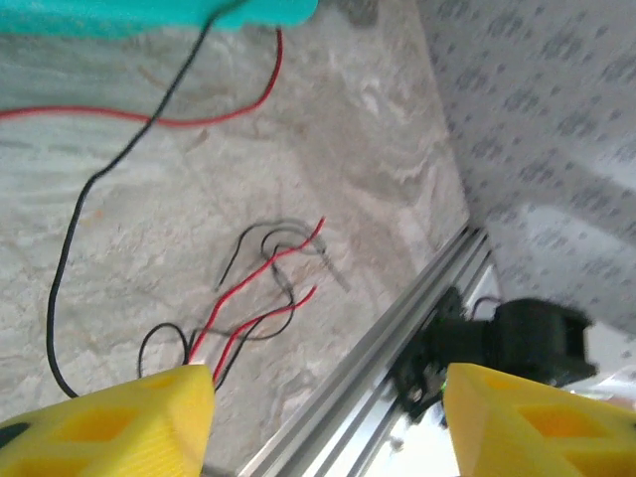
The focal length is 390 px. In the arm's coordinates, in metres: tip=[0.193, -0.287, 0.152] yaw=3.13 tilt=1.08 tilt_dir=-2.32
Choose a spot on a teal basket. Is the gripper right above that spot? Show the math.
Teal basket: pixel (106, 19)
Spot straight below the gripper: (90, 364)
Error right in the image ≈ -0.049 m, ignoring height (the point only appears right of the landing spot because of the viewpoint)
Error up in the image ≈ 0.091 m
Image right, in the arm's axes = (cos(yaw), sin(yaw)) = (cos(3.13), sin(3.13)) = (-1.000, 0.012)
Image up, in the arm's axes = (-sin(yaw), cos(yaw)) = (-0.012, -1.000)
Move = error right × image right + error up × image up = -0.049 × (-1.000, 0.012) + 0.091 × (-0.012, -1.000) = (0.048, -0.092) m
Target = tip + move = (0.193, -0.287) + (0.048, -0.092) = (0.241, -0.379) m
Distance to move = √(0.048² + (-0.092)²) = 0.104 m
Lined up (within 0.02 m)? 0.104 ≥ 0.02, so no
